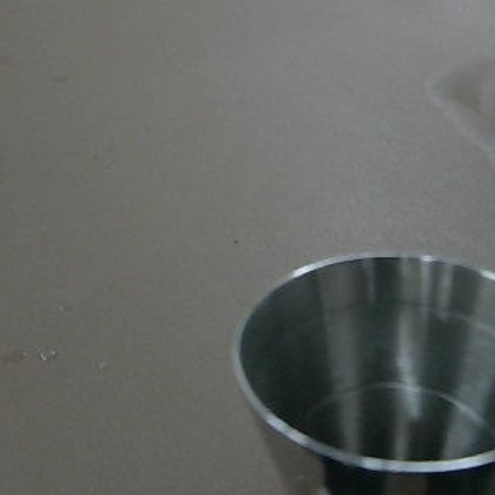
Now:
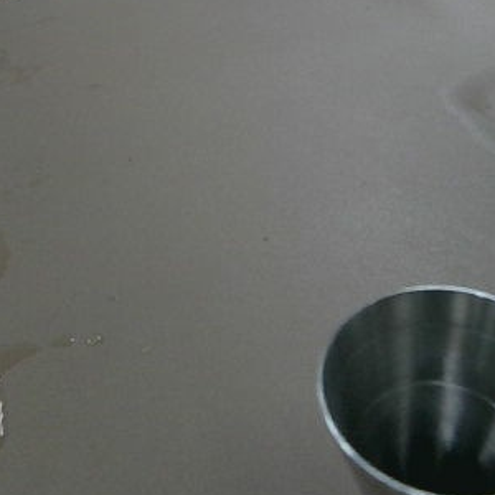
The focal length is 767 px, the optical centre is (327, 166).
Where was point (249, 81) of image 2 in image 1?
[225, 73]
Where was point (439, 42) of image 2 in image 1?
[425, 30]
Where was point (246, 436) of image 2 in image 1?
[208, 460]
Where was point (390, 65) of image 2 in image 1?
[373, 55]
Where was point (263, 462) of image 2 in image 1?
[224, 490]
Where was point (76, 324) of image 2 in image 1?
[29, 337]
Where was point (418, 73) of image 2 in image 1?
[402, 63]
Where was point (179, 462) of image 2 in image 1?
[133, 491]
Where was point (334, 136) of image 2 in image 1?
[312, 131]
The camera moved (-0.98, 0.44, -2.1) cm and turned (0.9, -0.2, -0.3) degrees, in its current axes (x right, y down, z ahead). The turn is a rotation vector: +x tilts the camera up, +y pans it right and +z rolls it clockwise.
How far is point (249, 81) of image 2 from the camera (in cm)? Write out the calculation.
In image 1: (225, 73)
Lens distortion: small
With the camera's turn undone = (225, 73) rotated by (-0.9, 0.2, 0.3) degrees = (228, 85)
Shift in x = 228 - 249 = -21 px
Pixels from centre = 228 - 327 = -99 px
Depth = (focal length × move right - pixels from centre × move ahead) / shift = (767 × (-0.98) - (-99) × (-2.1)) / (-21) = (-751.66 - 207.9) / (-21) = -959.56 / (-21) = 45.7 cm
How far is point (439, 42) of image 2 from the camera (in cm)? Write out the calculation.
In image 1: (425, 30)
Lens distortion: small
With the camera's turn undone = (425, 30) rotated by (-0.9, 0.2, 0.3) degrees = (428, 43)
Shift in x = 428 - 439 = -11 px
Pixels from centre = 428 - 327 = 101 px
Depth = (focal length × move right - pixels from centre × move ahead) / shift = (767 × (-0.98) - 101 × (-2.1)) / (-11) = (-751.66 - (-212.1)) / (-11) = -539.56 / (-11) = 49.1 cm
